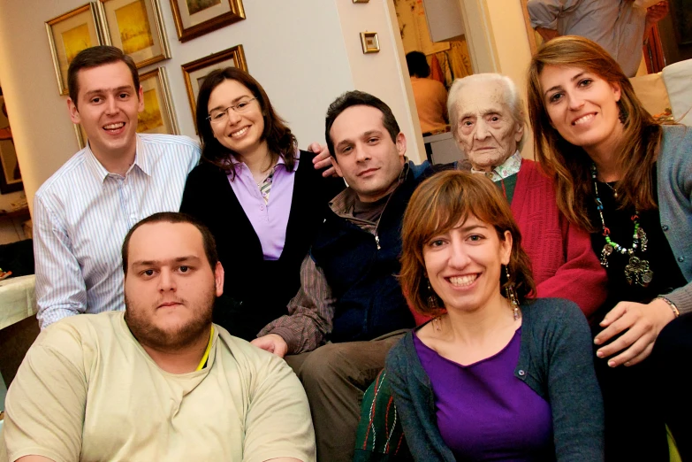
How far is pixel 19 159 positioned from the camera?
489 centimetres

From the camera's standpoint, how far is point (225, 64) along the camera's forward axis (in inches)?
150

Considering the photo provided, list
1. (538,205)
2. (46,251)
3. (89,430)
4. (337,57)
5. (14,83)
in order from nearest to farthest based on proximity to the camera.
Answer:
(89,430) < (538,205) < (46,251) < (337,57) < (14,83)

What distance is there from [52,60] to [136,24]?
805mm

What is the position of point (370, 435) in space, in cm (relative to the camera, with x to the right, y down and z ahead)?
(6, 53, 175)

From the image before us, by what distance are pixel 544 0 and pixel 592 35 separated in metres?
0.31

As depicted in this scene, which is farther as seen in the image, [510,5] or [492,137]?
[510,5]

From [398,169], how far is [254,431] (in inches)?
39.3

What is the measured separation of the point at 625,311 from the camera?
5.16 ft

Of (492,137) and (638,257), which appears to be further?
(492,137)

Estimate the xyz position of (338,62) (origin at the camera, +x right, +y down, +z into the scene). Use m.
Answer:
(-0.04, -0.84, 3.41)

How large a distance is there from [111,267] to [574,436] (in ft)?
5.80

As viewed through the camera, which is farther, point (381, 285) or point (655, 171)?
point (381, 285)

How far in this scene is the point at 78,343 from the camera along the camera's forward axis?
1749 millimetres

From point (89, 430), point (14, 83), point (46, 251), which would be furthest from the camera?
point (14, 83)

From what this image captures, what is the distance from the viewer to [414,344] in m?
1.69

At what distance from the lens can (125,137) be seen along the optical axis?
8.39 feet

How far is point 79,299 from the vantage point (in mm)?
2484

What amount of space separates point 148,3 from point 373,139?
232cm

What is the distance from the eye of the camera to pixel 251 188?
2.62 meters

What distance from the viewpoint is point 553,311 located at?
1549 millimetres

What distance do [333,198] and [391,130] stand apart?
0.32m

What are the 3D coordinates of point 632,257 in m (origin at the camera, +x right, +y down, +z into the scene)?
(0.76, 0.07, 1.80)
